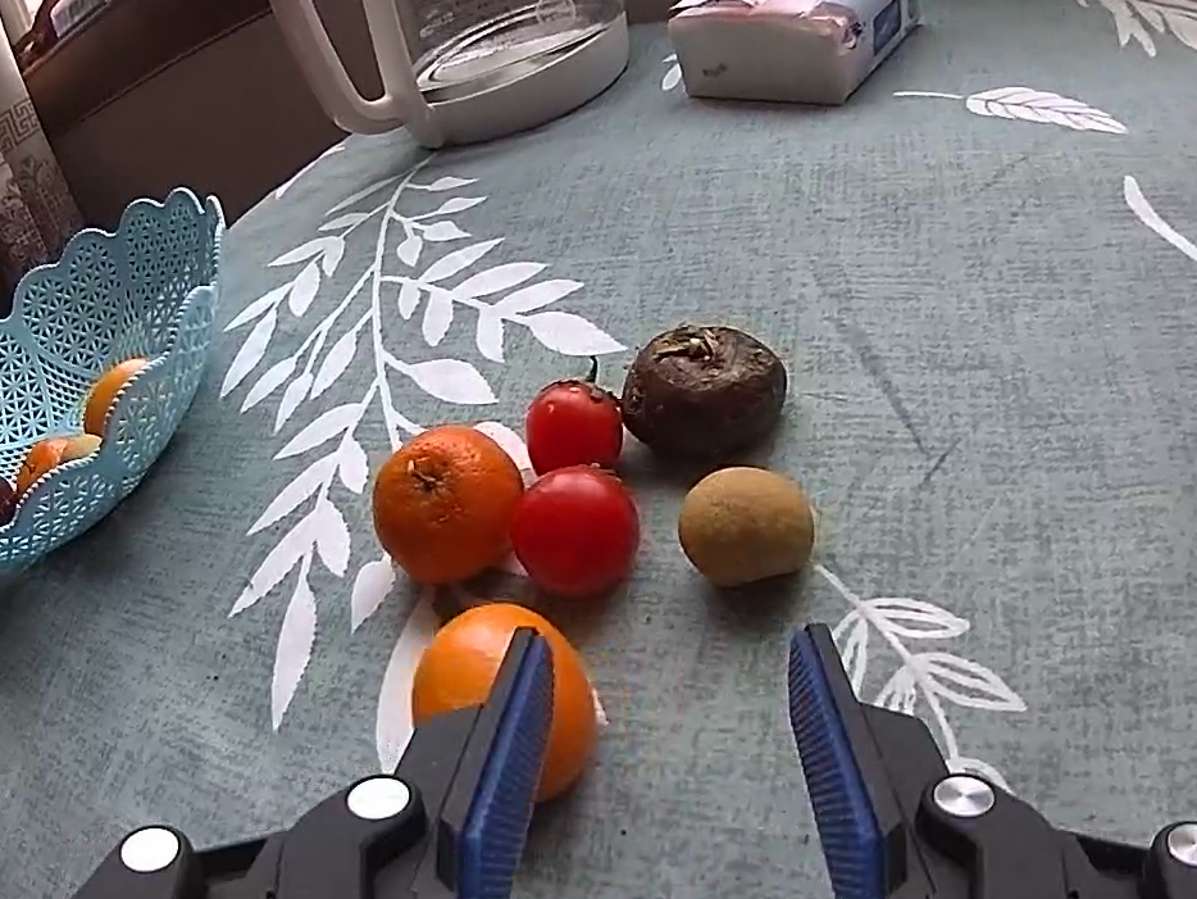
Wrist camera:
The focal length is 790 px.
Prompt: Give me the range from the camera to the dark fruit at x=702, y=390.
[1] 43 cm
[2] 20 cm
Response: 2

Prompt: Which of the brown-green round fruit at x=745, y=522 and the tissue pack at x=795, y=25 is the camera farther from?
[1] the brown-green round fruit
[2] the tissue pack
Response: 2

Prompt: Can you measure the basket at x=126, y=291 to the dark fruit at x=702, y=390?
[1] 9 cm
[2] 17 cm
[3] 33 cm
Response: 3

